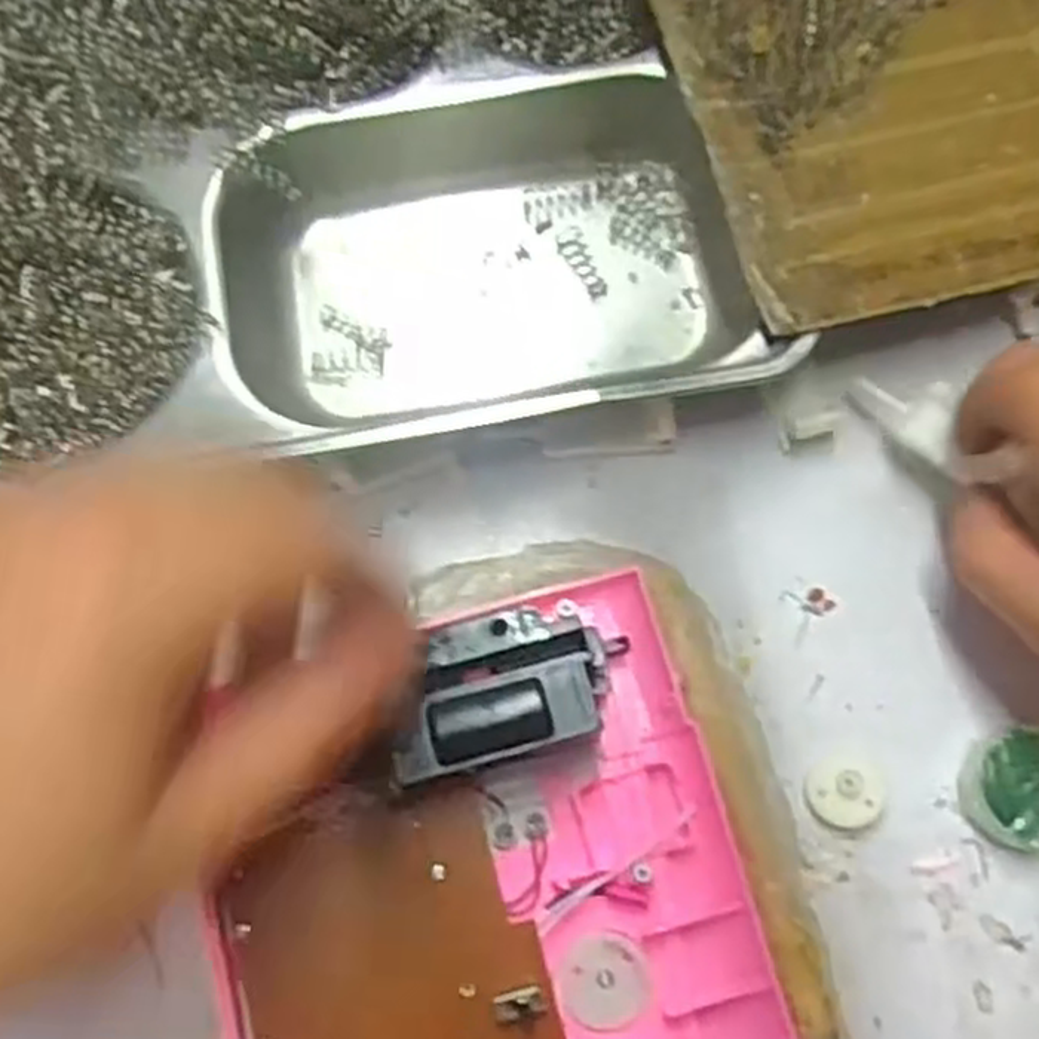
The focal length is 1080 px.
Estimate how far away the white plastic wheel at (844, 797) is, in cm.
31.3
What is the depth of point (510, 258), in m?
0.32
